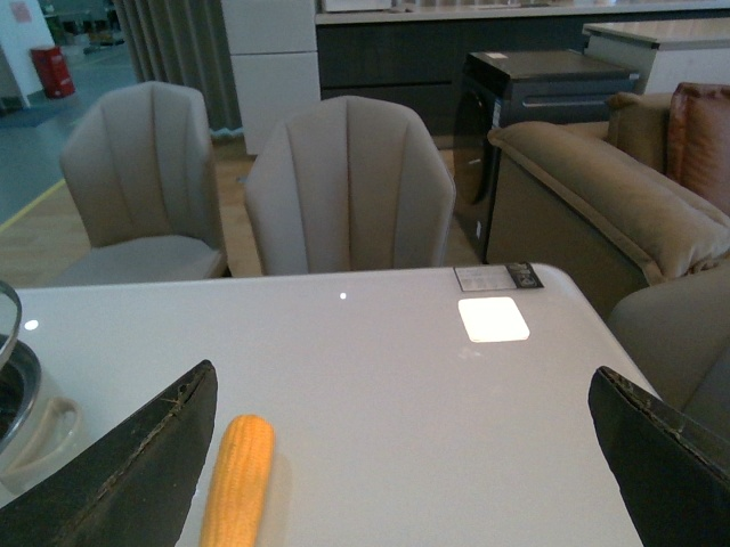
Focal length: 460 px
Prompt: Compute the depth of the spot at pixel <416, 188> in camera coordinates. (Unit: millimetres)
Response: 1031mm or so.

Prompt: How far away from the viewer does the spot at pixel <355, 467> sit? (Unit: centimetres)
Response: It's 46.3cm away.

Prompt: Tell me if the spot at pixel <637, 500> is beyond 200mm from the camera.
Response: No

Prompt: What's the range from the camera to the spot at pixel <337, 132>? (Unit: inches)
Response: It's 40.3in away.

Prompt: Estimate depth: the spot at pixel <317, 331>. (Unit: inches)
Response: Maybe 26.2in.

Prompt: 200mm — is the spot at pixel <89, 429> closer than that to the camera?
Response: No

